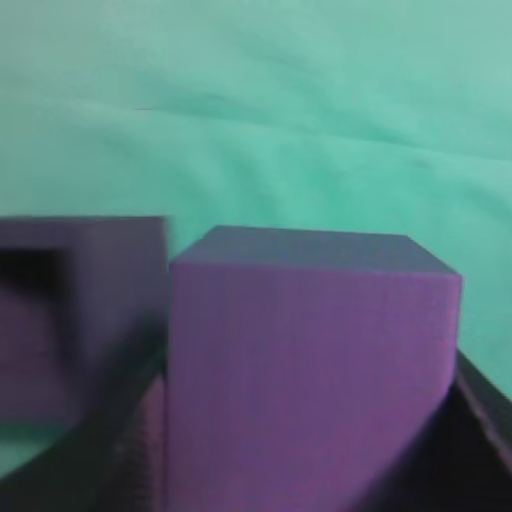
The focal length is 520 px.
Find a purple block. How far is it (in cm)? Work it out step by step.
Position in the image: (313, 338)
Edge pixels: (169, 368), (452, 375)
Apparent size = √((452 - 169)² + (375 - 368)²) = 283 px
Real size ≈ 5.2 cm
Distance = focal length · real size / apparent size = 520 · 5.2 / 283 = 9.6 cm
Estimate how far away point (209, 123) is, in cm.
26.1
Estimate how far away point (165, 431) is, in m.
0.099
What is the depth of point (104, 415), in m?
0.087
